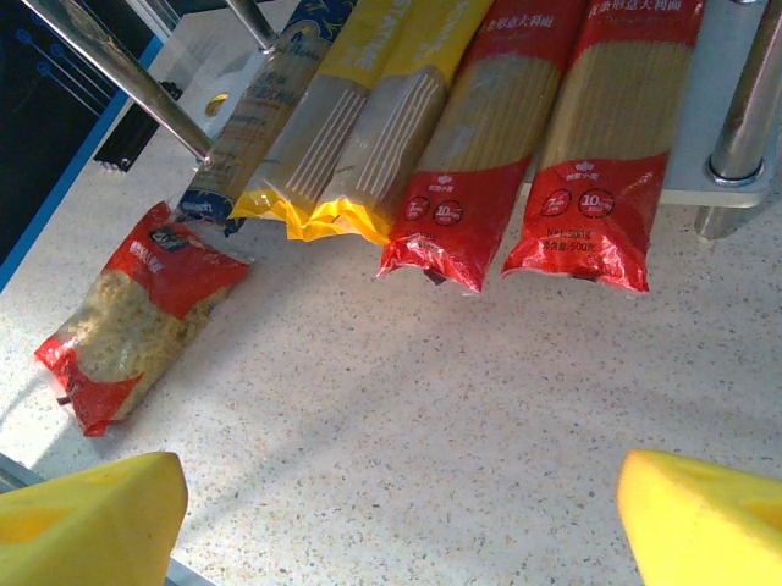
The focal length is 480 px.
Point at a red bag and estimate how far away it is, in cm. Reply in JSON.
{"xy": [159, 287], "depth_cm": 45.7}
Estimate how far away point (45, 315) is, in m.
0.589
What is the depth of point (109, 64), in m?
0.397
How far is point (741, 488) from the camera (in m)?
0.072
